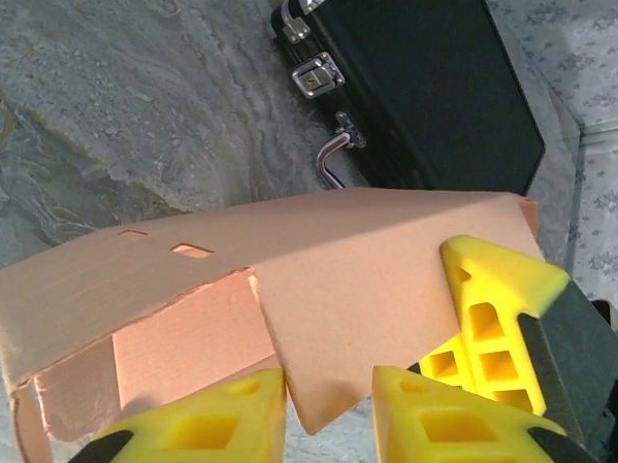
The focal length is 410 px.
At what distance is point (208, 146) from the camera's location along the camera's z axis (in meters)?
0.280

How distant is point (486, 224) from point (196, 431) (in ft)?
0.430

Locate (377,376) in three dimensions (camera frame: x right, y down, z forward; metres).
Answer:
(0.014, 0.031, 0.084)

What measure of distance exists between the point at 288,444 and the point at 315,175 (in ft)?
0.703

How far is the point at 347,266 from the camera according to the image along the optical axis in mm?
107

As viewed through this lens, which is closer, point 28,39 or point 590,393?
point 590,393

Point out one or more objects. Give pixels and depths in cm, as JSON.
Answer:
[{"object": "box", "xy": [348, 267], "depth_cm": 10.7}, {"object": "case", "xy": [420, 81], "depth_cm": 32.0}, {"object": "handle", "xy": [329, 150], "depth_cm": 32.1}]

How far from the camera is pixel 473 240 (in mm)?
136

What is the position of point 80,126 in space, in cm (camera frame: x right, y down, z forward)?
(-13.0, -6.0, 23.4)

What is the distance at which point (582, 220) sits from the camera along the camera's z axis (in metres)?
0.734

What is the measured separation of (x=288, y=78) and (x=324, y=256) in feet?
0.831

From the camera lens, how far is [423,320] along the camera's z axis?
11.7 centimetres

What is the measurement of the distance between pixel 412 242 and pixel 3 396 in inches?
8.71

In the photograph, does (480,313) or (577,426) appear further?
(480,313)

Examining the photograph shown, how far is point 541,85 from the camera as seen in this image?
0.607m

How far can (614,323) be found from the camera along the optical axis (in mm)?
176

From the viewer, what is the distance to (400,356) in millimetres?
107

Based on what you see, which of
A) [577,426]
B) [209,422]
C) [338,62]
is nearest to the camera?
[209,422]
